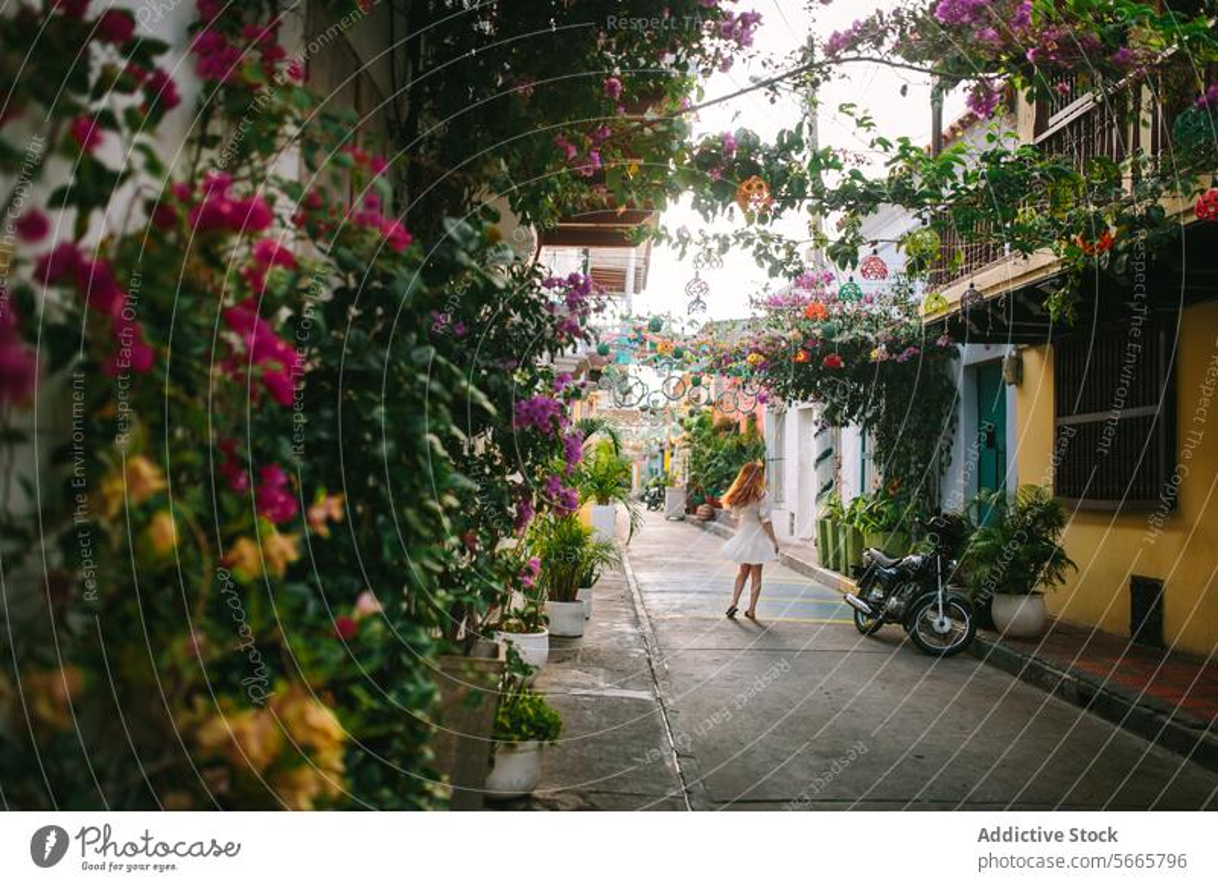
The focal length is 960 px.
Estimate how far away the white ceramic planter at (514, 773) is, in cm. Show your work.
Endpoints: (487, 775), (541, 775)
Physical size ≈ 22.2 cm
Size in the image = 541 − 487 = 54 px
Depth = focal length × physical size ÷ size in the image = 960 × 22.2 ÷ 54 = 394.7 cm
